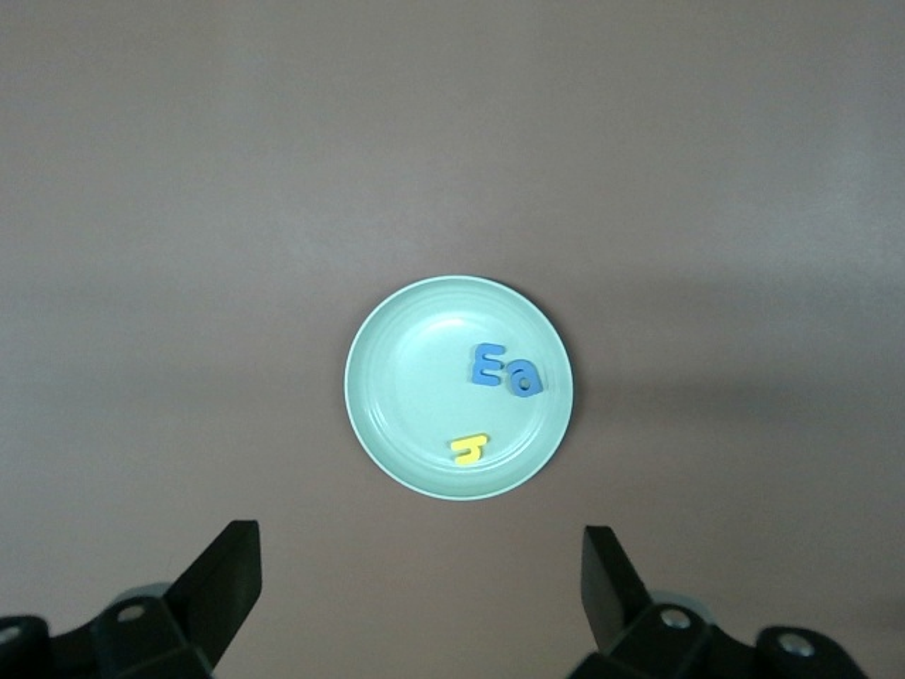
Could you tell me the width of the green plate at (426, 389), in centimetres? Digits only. 19.9
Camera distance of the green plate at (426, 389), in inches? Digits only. 19.8
